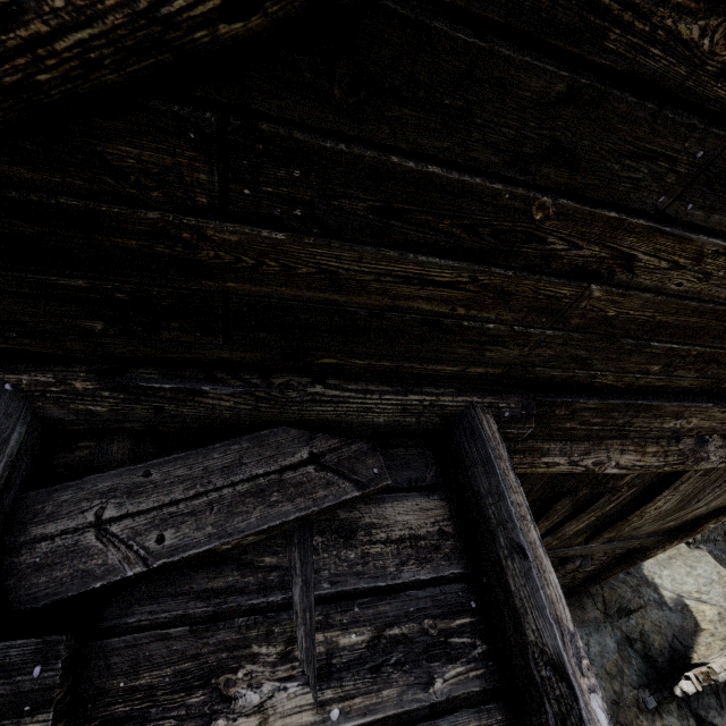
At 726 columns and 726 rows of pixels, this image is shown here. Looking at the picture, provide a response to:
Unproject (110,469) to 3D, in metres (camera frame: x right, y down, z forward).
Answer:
(-1.07, 0.45, 1.54)

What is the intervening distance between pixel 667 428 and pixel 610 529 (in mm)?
2021

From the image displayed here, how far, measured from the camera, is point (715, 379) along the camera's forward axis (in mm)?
2545

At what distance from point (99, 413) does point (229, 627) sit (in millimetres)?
1019

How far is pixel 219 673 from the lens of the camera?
1.30 metres

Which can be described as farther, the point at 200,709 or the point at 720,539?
the point at 720,539

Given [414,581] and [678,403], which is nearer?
[414,581]

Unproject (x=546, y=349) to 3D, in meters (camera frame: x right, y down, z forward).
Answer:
(0.98, -0.07, 1.94)

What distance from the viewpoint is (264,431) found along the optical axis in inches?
63.4

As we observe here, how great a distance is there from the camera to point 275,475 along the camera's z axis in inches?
59.5

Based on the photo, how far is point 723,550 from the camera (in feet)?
30.6

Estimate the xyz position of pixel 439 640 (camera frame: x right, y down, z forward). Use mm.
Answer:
(328, 1187, 1554)

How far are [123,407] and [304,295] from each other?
3.12 feet

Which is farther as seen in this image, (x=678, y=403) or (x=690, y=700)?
(x=690, y=700)

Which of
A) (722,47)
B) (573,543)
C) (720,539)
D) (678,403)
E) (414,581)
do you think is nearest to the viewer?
(722,47)

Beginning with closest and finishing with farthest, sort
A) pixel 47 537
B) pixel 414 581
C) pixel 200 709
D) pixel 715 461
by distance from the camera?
pixel 200 709 → pixel 47 537 → pixel 414 581 → pixel 715 461

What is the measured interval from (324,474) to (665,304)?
1811 millimetres

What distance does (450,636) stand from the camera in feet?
5.16

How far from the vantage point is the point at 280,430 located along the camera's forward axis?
1621 millimetres

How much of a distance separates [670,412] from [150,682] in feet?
11.1

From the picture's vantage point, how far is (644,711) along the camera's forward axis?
6281 millimetres

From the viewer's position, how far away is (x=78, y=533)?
1331 millimetres

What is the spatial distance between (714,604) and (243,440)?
455 inches
